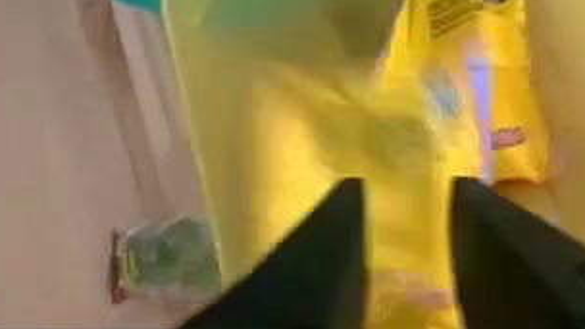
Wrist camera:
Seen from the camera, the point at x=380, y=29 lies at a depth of 0.232 meters.
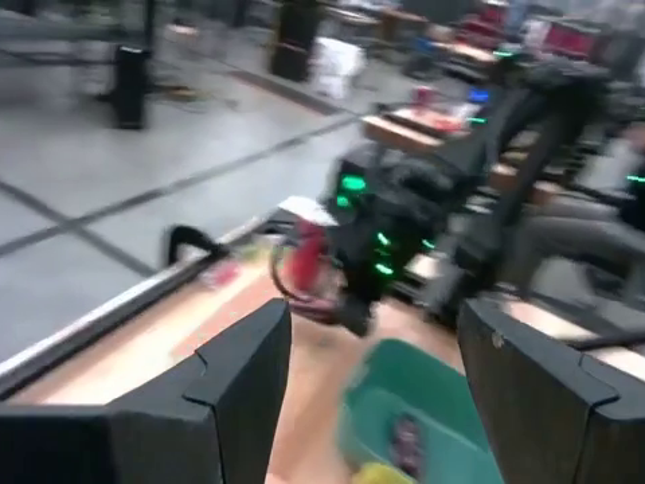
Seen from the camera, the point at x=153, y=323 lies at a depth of 0.571 meters.
